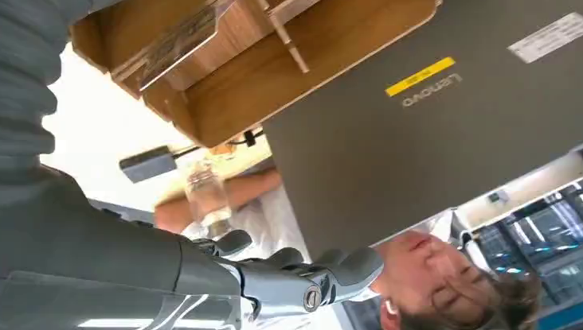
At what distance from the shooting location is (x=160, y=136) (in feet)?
1.495

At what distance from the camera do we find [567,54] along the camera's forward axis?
0.313 meters

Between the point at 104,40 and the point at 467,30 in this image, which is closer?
the point at 104,40

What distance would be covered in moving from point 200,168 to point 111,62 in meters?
0.347

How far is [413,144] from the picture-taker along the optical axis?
0.330 meters

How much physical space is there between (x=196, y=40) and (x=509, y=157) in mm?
264

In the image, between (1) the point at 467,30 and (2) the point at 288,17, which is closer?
(2) the point at 288,17

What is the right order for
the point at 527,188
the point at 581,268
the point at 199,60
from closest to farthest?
the point at 199,60, the point at 527,188, the point at 581,268

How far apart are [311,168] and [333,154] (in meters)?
0.028

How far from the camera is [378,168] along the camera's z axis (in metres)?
0.331

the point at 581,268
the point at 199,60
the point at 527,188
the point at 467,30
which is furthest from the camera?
the point at 581,268

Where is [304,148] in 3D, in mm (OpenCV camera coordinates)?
(14, -18, 379)

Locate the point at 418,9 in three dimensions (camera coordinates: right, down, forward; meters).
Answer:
(0.085, -0.105, 0.231)

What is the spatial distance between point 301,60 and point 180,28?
0.080m

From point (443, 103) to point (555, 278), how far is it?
544.0 cm

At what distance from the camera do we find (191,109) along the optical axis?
28.0cm

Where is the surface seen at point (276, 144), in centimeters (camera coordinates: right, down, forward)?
(-1.7, -2.4, 39.8)

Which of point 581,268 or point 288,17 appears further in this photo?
point 581,268

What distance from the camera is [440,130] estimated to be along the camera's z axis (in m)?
0.326

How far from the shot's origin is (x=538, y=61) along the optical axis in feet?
1.053

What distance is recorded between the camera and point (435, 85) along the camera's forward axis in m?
0.353

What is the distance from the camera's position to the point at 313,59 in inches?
9.87

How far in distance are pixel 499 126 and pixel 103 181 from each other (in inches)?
19.56
